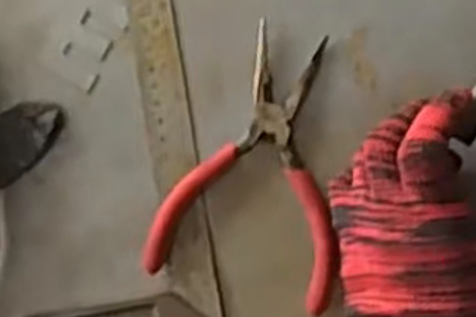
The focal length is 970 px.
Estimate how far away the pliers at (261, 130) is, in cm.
53.4
